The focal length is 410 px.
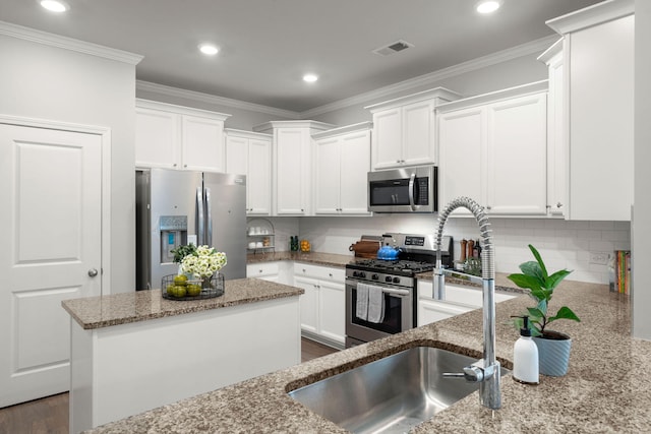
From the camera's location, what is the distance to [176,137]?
4.11m

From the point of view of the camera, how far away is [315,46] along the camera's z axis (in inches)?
135

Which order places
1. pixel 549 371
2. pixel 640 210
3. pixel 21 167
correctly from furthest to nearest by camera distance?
1. pixel 21 167
2. pixel 640 210
3. pixel 549 371

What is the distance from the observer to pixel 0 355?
300 centimetres

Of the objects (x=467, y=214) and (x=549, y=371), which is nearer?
(x=549, y=371)

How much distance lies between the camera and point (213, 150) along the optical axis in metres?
4.39

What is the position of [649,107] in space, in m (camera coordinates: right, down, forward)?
(1.14, -0.39, 1.45)

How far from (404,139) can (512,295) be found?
172cm

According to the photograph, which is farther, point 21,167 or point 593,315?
point 21,167

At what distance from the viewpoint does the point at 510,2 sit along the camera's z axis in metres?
2.70

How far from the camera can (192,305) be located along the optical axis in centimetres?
215

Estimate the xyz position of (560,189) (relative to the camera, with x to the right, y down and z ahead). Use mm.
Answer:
(1630, -190, 2854)

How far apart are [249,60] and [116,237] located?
1940 mm

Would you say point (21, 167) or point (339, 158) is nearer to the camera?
point (21, 167)

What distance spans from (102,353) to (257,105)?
155 inches

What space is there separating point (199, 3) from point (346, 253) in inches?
123

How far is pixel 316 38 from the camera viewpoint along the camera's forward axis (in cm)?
327

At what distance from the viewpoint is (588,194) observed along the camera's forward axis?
2.32 meters

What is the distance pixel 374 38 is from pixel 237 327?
242 centimetres

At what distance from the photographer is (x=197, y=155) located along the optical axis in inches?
168

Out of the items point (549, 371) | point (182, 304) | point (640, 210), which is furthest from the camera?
point (182, 304)

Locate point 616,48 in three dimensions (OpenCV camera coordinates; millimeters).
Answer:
(1566, -907, 2215)

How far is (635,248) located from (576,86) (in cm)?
125
